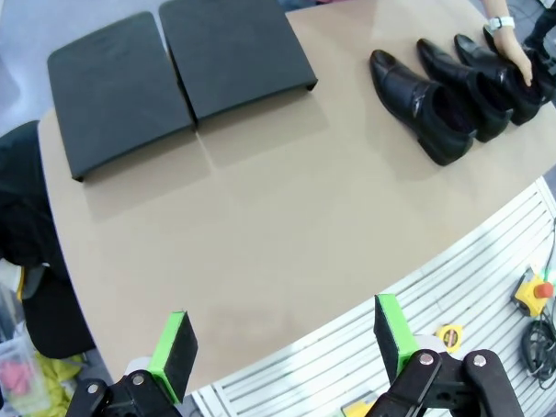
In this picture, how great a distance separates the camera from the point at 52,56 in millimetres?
453

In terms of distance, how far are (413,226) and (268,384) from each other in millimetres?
396

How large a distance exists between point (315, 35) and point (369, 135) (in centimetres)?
25.7

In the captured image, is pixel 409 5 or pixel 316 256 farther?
pixel 409 5

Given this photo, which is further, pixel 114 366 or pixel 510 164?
pixel 510 164

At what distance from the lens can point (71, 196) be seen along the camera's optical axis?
0.507 metres

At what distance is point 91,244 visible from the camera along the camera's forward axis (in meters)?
0.488

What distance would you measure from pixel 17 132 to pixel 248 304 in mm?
768

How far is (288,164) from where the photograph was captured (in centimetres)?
55.4

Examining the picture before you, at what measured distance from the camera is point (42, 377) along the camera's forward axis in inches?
39.82

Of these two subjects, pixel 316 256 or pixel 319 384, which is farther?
pixel 319 384

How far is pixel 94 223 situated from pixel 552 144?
1.035 m

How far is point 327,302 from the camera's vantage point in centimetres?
49.4

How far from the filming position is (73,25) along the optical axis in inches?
66.94

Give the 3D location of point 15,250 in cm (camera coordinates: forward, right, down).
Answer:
(79.8, -81.0, 12.3)

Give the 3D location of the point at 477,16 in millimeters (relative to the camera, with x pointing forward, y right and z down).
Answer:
(740, 582, -566)

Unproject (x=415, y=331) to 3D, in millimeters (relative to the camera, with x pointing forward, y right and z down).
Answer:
(625, 288, 254)

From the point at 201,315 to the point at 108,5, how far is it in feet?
7.411

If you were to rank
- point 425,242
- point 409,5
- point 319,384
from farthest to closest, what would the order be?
point 409,5
point 319,384
point 425,242

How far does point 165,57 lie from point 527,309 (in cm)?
94.3

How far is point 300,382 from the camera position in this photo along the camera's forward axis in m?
0.583

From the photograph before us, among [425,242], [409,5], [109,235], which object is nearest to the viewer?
[109,235]

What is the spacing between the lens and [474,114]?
57.5 centimetres
